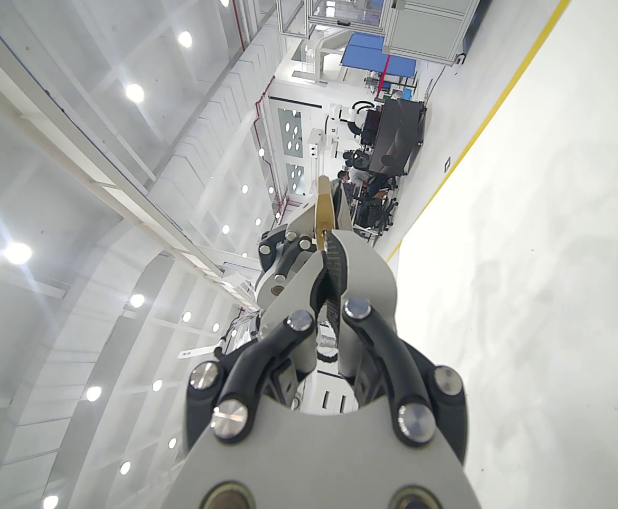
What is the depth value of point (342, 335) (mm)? 108 mm.
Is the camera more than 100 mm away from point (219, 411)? No.
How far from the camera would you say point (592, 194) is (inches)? 7.7 in.
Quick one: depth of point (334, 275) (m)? 0.127 m.
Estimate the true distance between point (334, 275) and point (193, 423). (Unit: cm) 8.2 cm.
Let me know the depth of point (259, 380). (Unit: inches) 3.2 in.
